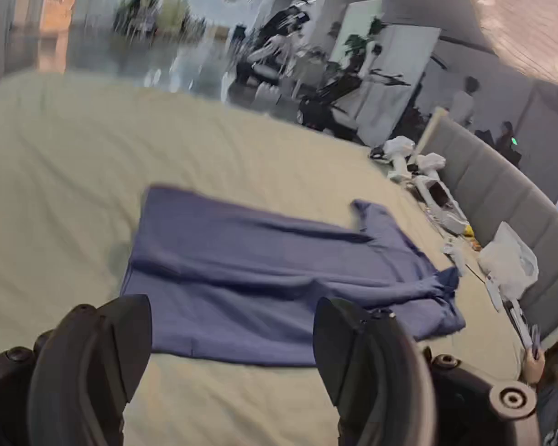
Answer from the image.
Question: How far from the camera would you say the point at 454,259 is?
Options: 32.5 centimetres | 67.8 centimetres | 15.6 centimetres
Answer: 67.8 centimetres

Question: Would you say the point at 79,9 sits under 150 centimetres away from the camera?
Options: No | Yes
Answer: No

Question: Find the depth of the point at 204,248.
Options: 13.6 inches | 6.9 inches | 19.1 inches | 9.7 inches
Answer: 13.6 inches

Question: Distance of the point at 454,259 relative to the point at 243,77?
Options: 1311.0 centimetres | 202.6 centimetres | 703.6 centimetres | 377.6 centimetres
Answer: 377.6 centimetres

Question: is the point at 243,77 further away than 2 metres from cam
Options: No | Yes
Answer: Yes

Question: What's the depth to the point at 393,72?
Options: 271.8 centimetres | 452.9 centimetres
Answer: 271.8 centimetres

